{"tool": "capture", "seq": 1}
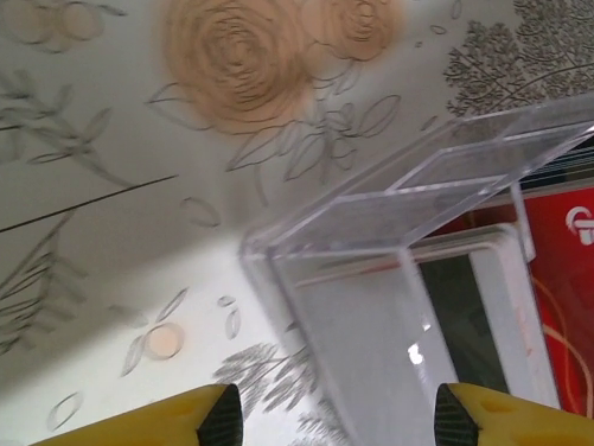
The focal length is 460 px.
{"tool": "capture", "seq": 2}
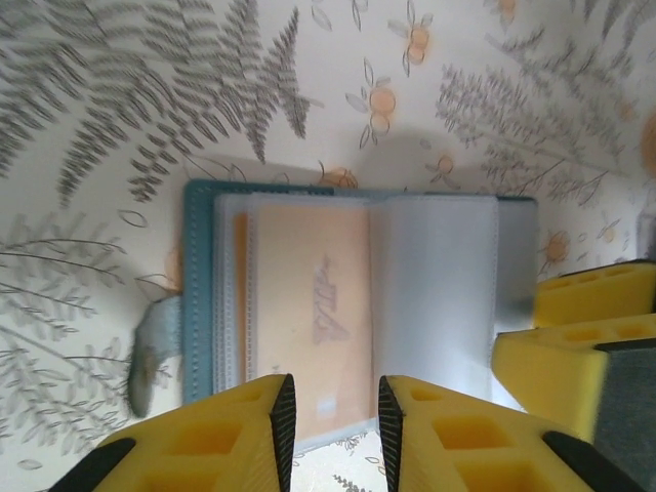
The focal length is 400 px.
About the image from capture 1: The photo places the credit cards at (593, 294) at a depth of 0.111 m.
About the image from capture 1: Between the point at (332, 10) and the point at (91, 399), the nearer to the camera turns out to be the point at (91, 399).
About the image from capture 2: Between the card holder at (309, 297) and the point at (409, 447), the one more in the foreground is the point at (409, 447).
